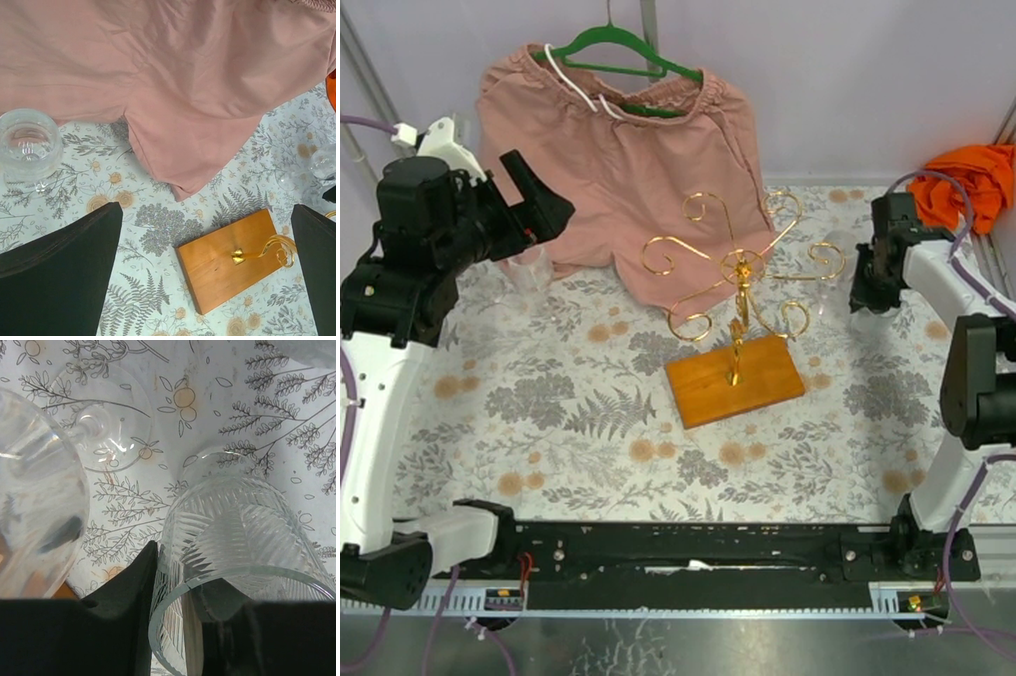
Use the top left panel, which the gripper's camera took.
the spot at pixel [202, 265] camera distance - 51.8 centimeters
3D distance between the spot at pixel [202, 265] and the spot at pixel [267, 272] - 14.2 centimeters
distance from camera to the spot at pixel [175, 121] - 54.2 centimeters
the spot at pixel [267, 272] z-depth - 56.0 centimeters
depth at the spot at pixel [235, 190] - 60.6 centimeters
